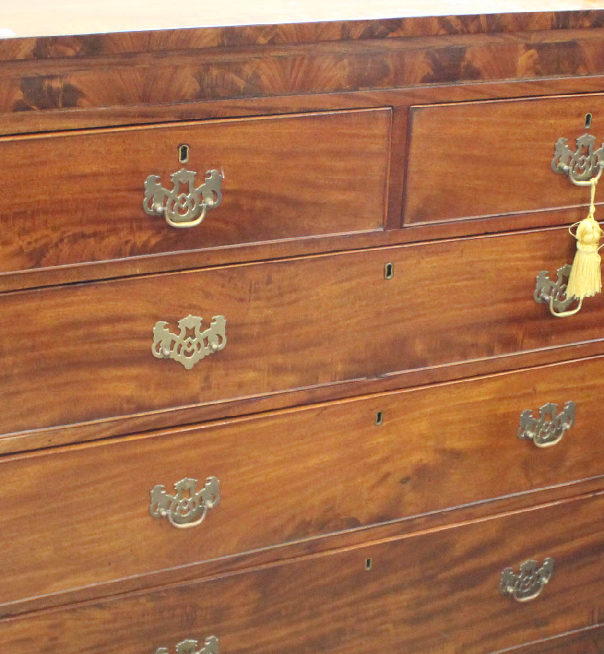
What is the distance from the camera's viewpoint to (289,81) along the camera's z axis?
1.46 m

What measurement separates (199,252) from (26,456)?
1.07ft

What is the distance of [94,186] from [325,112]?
0.29 metres

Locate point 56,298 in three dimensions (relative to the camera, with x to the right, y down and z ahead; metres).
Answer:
(-0.29, -0.03, 1.45)

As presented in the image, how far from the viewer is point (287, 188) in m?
1.51

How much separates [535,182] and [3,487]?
2.61ft

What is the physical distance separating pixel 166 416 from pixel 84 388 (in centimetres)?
12

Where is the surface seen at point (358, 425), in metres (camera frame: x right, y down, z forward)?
(0.08, 0.14, 1.70)

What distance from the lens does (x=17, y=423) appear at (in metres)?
1.49

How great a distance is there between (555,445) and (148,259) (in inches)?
28.7

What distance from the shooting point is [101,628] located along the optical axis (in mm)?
1649

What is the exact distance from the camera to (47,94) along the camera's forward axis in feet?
4.45

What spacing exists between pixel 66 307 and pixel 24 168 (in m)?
0.18

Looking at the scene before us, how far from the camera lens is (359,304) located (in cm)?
162

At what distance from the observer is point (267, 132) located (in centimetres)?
147

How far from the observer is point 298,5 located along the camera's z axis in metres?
1.52

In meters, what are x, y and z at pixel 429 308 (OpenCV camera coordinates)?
(0.17, -0.02, 1.67)

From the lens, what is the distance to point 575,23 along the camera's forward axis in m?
1.57
